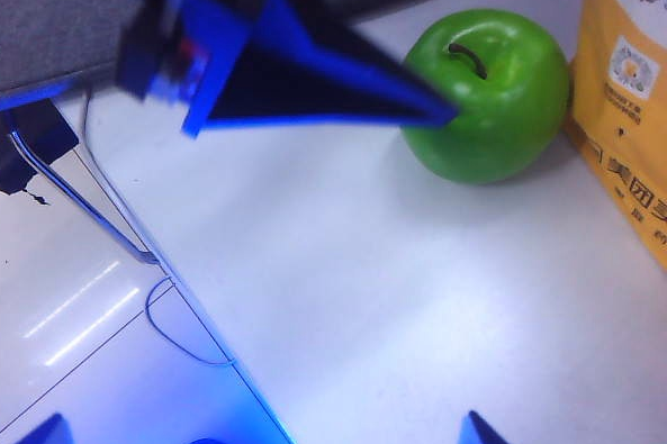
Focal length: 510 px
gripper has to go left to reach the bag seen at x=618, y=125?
No.
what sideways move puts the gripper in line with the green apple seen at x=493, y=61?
The left-right offset of the green apple seen at x=493, y=61 with respect to the end effector is 8.6 cm to the right.
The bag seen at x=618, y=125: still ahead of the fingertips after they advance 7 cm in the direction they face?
Yes.
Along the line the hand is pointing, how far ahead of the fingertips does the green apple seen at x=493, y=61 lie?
Along where the gripper points, the separation between its tips and the green apple seen at x=493, y=61 is 17.5 cm.
